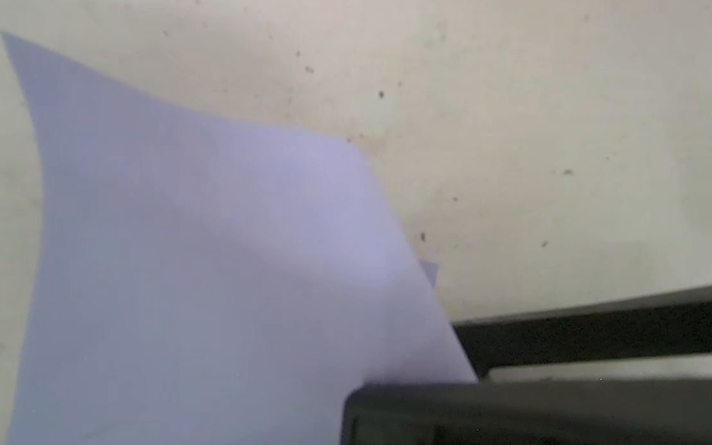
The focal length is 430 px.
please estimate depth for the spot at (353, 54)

10.4 cm

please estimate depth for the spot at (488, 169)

10.8 cm

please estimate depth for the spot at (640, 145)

11.8 cm

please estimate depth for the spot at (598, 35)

11.9 cm

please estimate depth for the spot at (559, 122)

11.3 cm

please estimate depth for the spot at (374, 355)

9.7 cm

